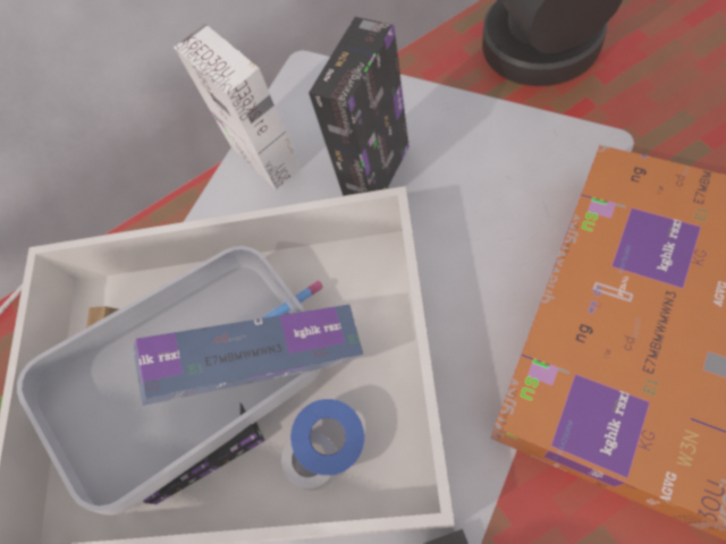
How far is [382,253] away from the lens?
621mm

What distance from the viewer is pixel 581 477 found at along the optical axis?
0.507m

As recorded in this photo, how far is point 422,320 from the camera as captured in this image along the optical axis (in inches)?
20.00

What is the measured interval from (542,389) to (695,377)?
0.115m

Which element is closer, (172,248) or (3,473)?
(3,473)

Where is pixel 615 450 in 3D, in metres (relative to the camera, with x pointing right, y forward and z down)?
(0.192, 0.457, 0.136)

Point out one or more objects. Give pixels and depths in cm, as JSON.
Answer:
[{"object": "box", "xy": [244, 353], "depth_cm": 47.1}]

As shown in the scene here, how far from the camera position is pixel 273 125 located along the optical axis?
60.3 centimetres

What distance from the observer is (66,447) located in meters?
0.506

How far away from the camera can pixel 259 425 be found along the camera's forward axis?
56.3 centimetres

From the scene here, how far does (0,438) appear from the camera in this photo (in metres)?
0.519

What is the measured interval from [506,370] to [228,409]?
26.3 centimetres

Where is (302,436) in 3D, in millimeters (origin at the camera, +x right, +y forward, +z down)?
(-53, 506, 143)

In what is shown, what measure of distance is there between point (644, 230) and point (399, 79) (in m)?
0.264

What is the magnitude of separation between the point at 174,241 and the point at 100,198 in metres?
0.513

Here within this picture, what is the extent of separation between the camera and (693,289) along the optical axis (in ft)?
1.640
